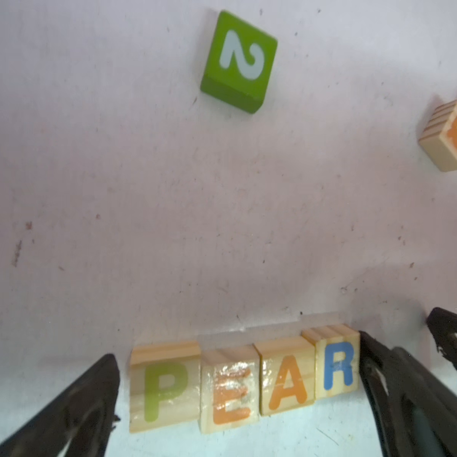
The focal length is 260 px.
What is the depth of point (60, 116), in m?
0.108
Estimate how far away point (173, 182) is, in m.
0.122
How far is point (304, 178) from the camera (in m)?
0.144
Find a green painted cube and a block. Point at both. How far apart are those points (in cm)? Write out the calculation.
Green painted cube: pixel (237, 77), depth ≈ 11.5 cm
Block: pixel (163, 365), depth ≈ 11.0 cm
Difference across the image ≈ 12.3 cm
Depth difference = 11.5 − 11.0 = 0.5 cm
Distance = √(difference across the image² + depth difference²) = √(12.3² + 0.5²) = 12.3 cm
